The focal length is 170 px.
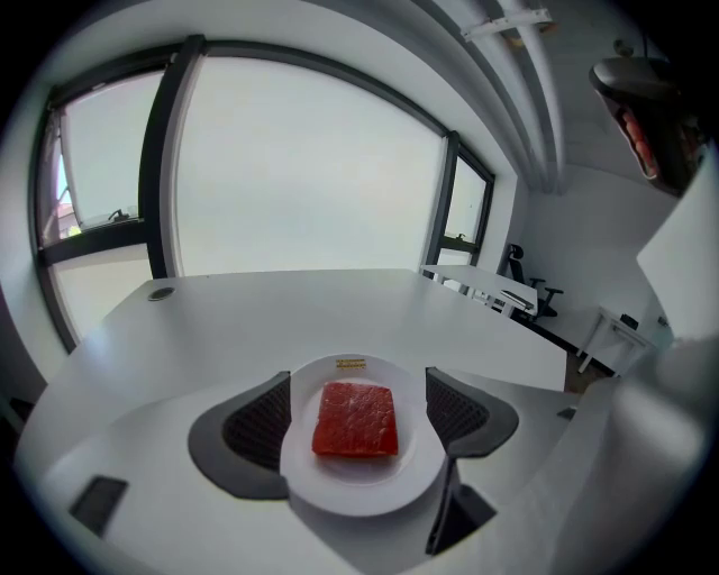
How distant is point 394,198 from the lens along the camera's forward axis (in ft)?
3.17

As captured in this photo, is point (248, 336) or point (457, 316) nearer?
point (248, 336)

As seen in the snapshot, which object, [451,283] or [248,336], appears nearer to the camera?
[248,336]

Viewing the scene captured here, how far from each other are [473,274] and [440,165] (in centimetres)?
85.3

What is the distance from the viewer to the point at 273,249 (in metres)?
0.73

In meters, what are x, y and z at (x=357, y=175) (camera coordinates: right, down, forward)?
(-0.013, -0.592, 0.792)

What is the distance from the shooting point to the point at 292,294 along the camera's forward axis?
33.9 cm

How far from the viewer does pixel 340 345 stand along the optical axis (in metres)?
0.23

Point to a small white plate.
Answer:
(361, 496)

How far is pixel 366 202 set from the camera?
0.88 meters

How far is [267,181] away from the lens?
59.6 centimetres

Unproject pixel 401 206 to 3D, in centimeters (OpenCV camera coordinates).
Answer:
(26.7, -53.3, 101.4)

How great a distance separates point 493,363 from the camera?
221 millimetres

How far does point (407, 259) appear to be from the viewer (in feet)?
4.04

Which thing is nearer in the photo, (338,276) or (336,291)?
(336,291)

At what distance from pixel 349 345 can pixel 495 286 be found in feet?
2.81

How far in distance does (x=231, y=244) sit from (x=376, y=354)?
75.2 centimetres

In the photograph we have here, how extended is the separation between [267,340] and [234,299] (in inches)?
5.71
